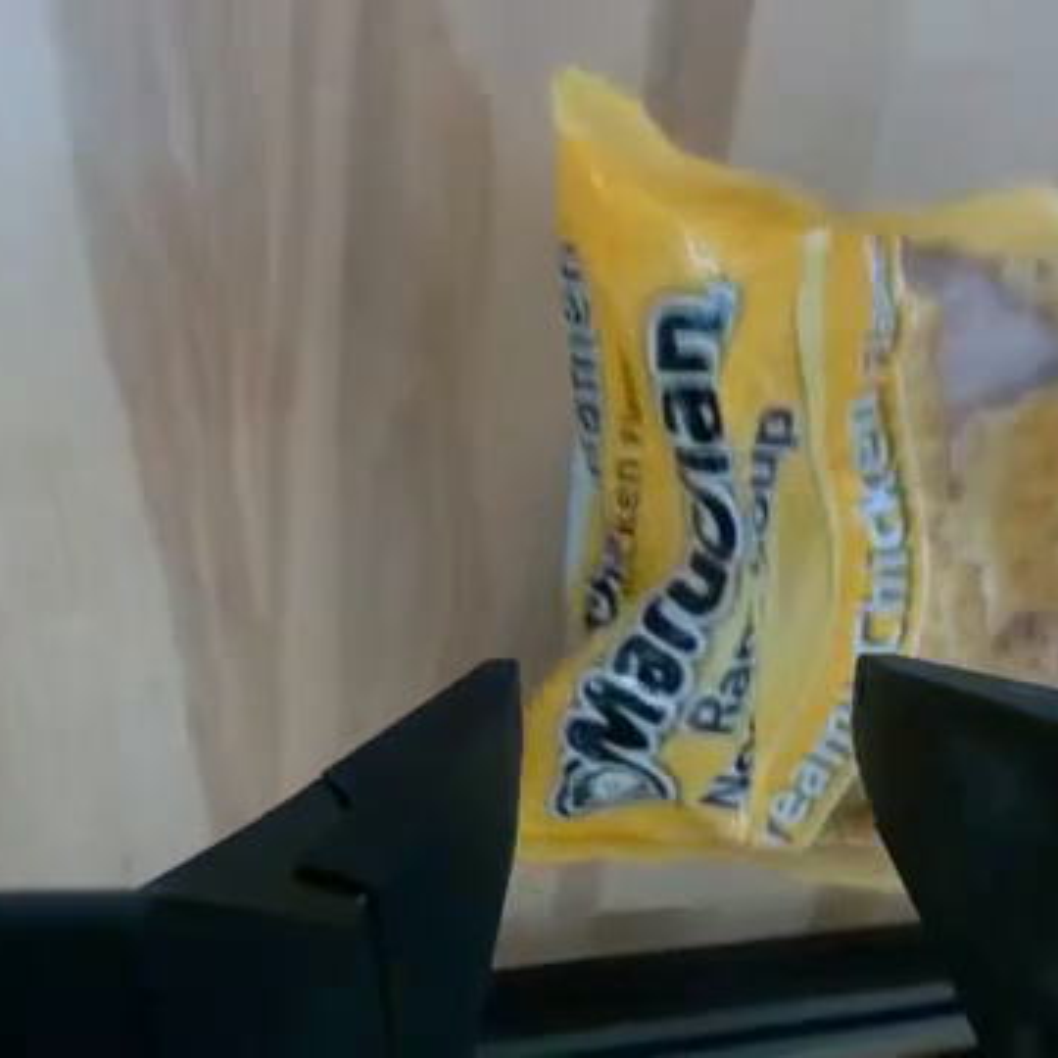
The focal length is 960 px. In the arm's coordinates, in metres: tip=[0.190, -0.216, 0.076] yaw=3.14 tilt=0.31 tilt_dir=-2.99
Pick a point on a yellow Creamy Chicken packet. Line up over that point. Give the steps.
Yellow Creamy Chicken packet: pixel (856, 421)
Where the gripper would land: (593, 597)
Gap right in the image ≈ 0.037 m
Gap up in the image ≈ 0.026 m
Image right, in the arm's axes = (cos(yaw), sin(yaw)) = (cos(3.14), sin(3.14)) = (-1.000, 0.002)
Image up, in the arm's axes = (-sin(yaw), cos(yaw)) = (-0.002, -1.000)
Move = gap right × image right + gap up × image up = 0.037 × (-1.000, 0.002) + 0.026 × (-0.002, -1.000) = (-0.037, -0.026) m
Target = tip + move = (0.190, -0.216) + (-0.037, -0.026) = (0.153, -0.242) m
Length of the move = √((-0.037)² + (-0.026)²) = 0.045 m
Lined up before moving (within 0.02 m)? 0.045 ≥ 0.02, so no
